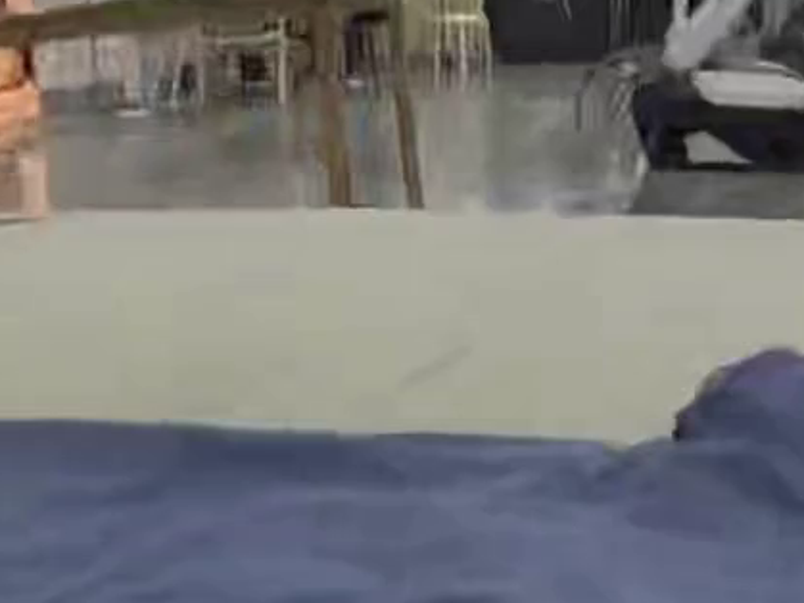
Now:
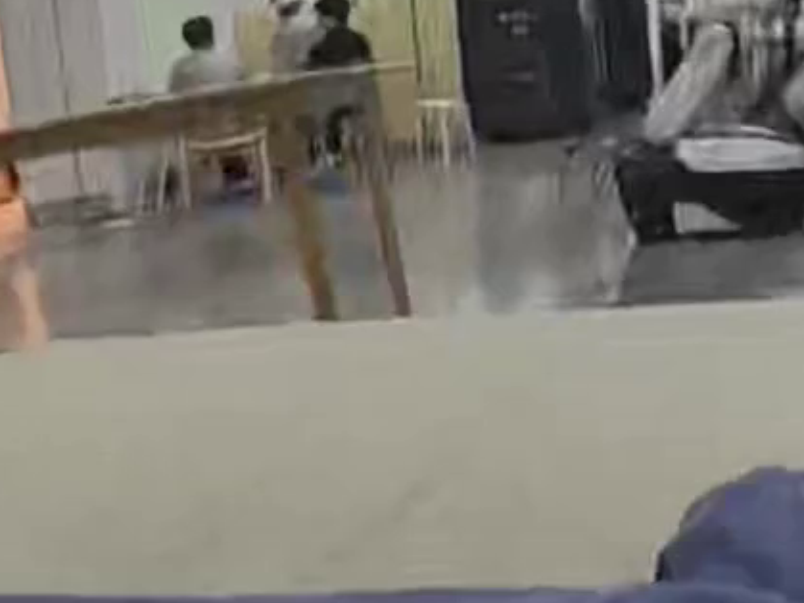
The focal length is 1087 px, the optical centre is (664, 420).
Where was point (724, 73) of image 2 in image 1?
[747, 11]
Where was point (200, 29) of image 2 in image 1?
out of view
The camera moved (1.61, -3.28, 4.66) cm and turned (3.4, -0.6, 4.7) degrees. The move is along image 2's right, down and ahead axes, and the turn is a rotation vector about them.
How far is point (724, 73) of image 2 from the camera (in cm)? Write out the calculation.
Same point in image 1: (747, 11)
Lens distortion: too large to triangulate
Depth by eye ≈ 385.1 cm
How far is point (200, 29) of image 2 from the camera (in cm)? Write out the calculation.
Same point in image 1: out of view, so can't triangulate
Depth by eye ≈ 590.9 cm
